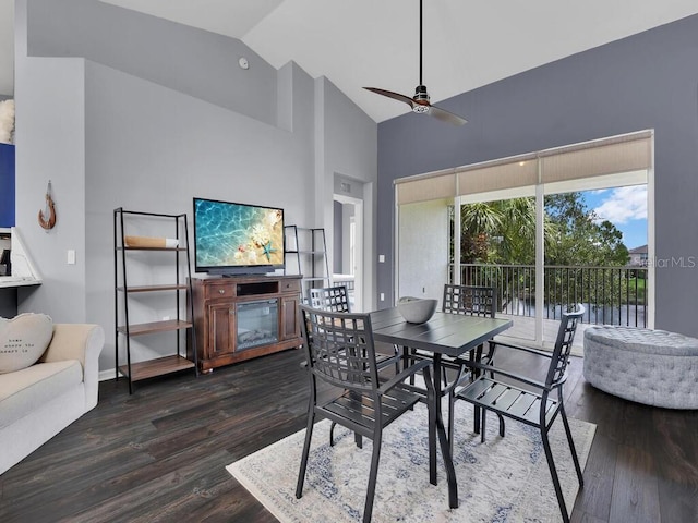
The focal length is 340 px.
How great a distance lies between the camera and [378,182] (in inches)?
236

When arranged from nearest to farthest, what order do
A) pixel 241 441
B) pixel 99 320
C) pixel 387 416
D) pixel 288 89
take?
pixel 387 416
pixel 241 441
pixel 99 320
pixel 288 89

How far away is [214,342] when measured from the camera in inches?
137

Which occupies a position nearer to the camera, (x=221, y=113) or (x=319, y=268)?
(x=221, y=113)

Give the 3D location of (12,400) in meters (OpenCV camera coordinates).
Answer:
(-1.84, 0.76, 1.86)

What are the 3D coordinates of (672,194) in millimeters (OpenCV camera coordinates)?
(3230, -670, 3402)

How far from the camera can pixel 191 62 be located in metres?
4.12

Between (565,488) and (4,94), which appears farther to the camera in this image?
(4,94)

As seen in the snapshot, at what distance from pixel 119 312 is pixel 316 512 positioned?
280 cm

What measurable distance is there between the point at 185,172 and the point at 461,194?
11.9ft

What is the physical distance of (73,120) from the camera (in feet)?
10.1

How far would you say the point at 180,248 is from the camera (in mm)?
3391

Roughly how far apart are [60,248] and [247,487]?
2.76 metres

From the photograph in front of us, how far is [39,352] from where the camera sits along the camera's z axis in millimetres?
2322

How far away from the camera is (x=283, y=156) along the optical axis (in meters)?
4.76

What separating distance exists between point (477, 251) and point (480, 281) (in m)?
0.47

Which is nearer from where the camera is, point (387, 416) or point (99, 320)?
point (387, 416)

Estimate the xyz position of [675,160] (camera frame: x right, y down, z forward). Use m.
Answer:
(3.24, -1.00, 3.38)

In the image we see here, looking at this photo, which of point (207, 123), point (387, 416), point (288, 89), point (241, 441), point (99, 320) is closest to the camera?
point (387, 416)

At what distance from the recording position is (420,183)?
545 cm

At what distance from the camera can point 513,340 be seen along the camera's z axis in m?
4.62

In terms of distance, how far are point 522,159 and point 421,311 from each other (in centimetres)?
323

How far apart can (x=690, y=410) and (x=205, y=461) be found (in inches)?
139
